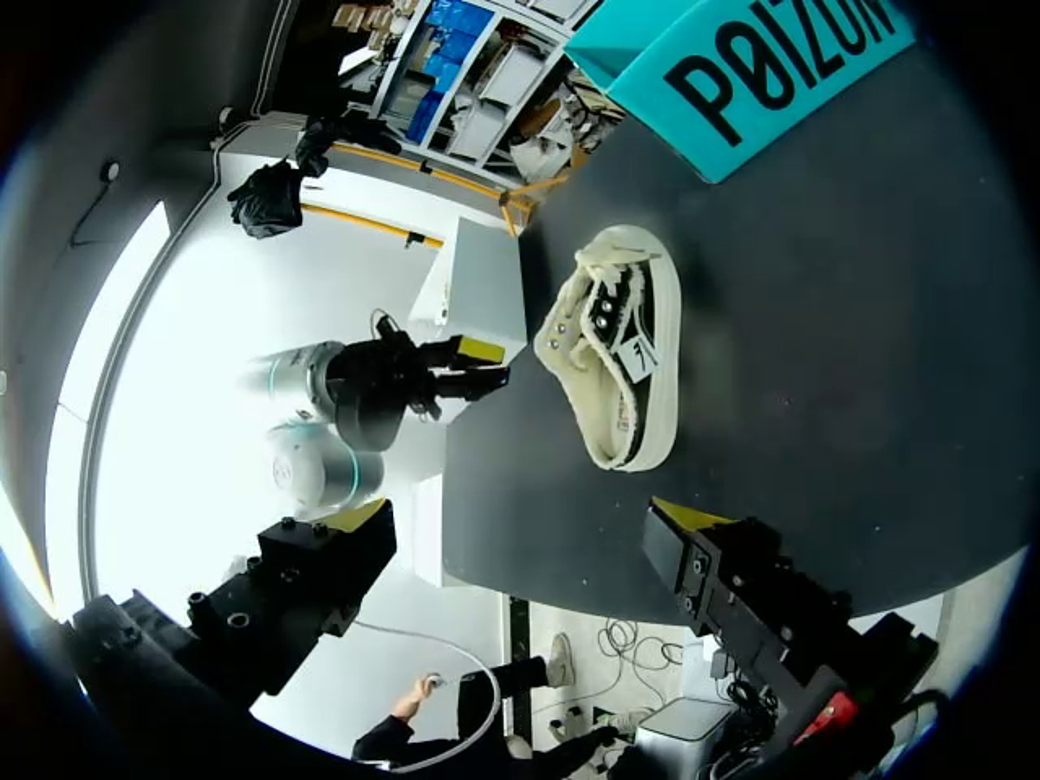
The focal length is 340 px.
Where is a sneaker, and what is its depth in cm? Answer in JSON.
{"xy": [608, 337], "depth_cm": 27.0}
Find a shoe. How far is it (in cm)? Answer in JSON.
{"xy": [561, 675], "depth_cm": 116.3}
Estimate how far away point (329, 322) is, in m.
1.554
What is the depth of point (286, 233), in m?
1.519
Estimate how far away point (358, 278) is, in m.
1.678
